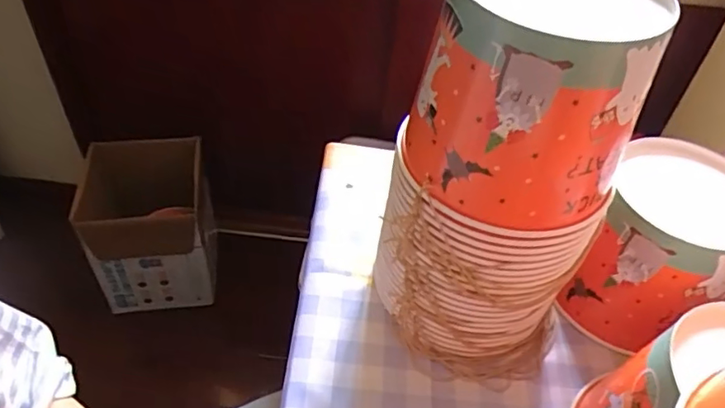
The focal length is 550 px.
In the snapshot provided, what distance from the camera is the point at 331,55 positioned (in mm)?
1089

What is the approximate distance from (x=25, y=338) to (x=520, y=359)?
1.267 ft

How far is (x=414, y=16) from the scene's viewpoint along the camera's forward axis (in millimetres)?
1074

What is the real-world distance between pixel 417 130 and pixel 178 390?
3.918 feet

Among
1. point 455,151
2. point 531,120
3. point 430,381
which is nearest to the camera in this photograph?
point 531,120

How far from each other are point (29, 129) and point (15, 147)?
0.067 meters

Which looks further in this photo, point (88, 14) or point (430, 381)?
point (88, 14)

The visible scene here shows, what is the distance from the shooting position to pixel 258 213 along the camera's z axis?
139.4 centimetres

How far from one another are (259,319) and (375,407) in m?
1.033

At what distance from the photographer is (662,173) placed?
51.1 cm

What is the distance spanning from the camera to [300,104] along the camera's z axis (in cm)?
120.8

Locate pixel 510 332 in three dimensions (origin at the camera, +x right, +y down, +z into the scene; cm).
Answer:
(12.5, 10.8, 46.3)

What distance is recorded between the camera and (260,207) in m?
1.374

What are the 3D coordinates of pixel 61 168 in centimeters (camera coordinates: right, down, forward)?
(-69.1, -8.1, 126.1)

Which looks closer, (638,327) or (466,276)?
(466,276)

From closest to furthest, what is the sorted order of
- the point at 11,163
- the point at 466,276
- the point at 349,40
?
the point at 466,276, the point at 349,40, the point at 11,163

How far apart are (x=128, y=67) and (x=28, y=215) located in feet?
1.498

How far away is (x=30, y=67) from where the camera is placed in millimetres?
1108

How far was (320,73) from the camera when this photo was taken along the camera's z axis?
1.125 m

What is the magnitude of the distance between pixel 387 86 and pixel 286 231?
0.464 metres

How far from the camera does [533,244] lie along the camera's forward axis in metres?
0.382

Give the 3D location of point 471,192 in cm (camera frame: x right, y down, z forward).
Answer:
(7.2, -0.7, 36.0)

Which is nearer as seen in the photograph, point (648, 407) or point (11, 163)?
point (648, 407)
